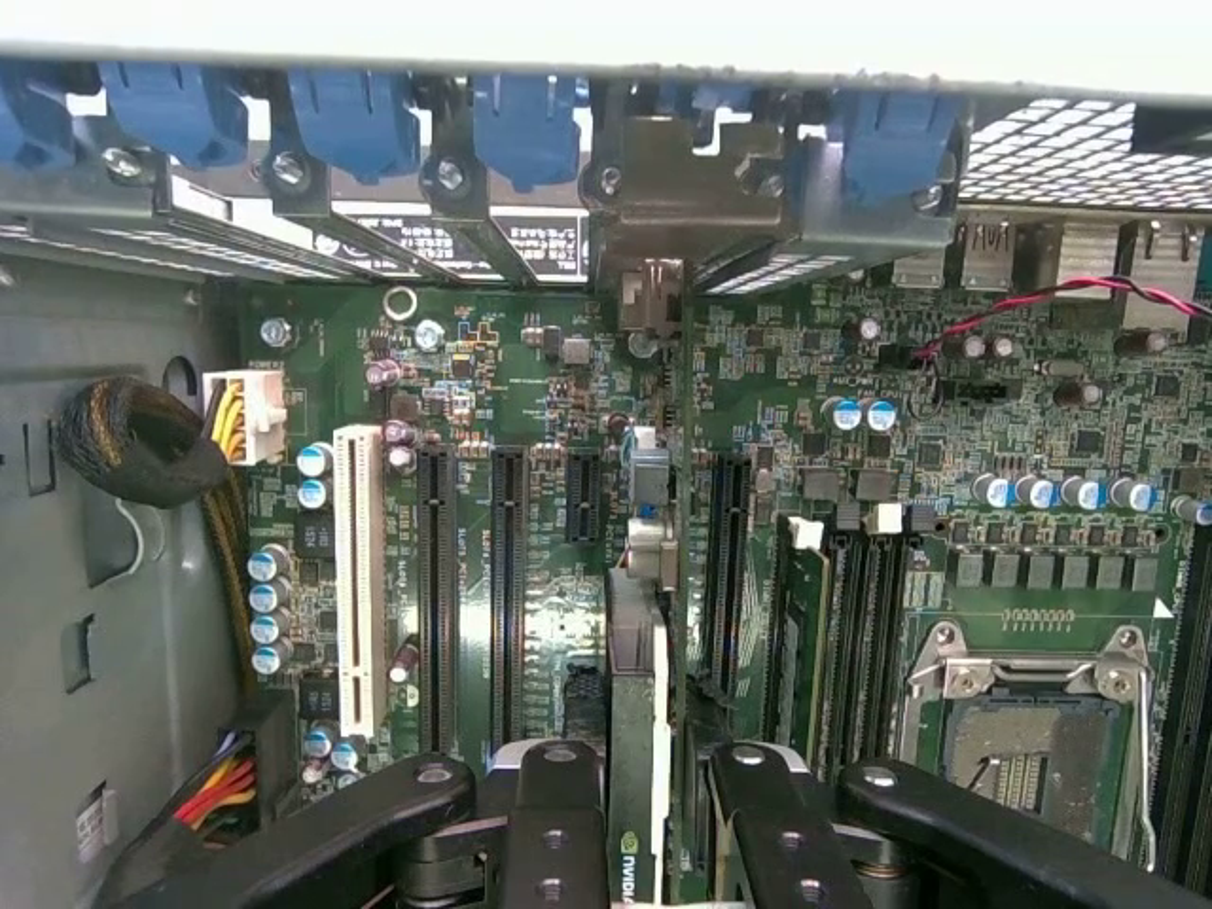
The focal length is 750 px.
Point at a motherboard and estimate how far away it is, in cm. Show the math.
Location: (902, 553)
Opposite edges: (254, 596), (1186, 578)
Apparent span = √((1186 - 254)² + (596 - 578)²) = 932 px
Real span ≈ 27.0 cm
Depth = focal length × real span / apparent span = 750 × 27.0 / 932 = 21.7 cm
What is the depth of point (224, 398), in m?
0.180
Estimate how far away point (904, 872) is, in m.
0.092
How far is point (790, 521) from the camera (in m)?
0.206
